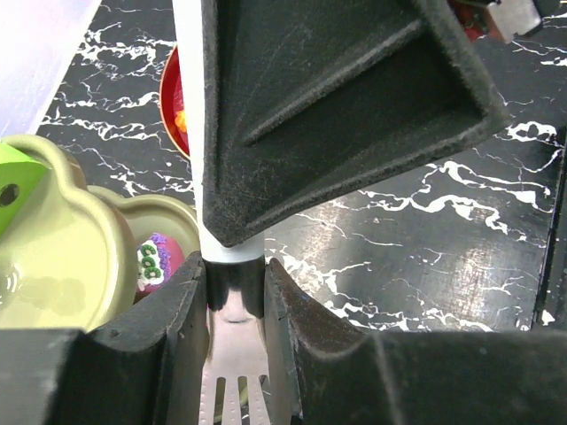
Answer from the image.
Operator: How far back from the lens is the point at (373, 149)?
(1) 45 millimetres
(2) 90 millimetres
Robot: (2)
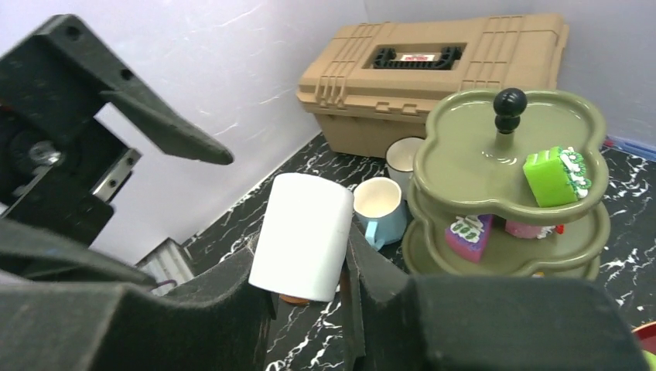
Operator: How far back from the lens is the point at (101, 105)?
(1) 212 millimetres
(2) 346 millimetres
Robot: (1)
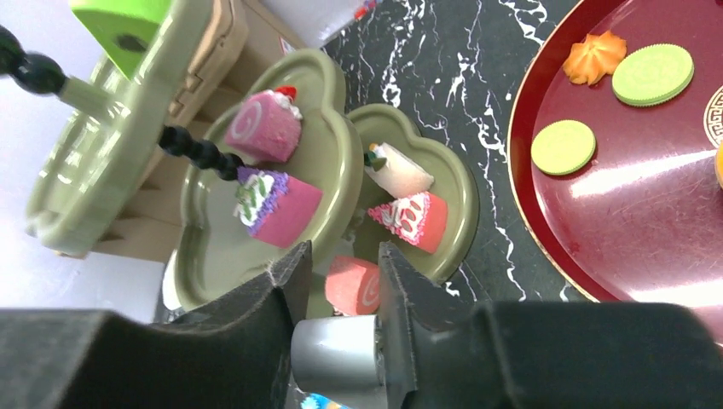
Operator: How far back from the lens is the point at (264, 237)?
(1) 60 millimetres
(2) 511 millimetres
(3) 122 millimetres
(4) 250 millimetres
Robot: (4)
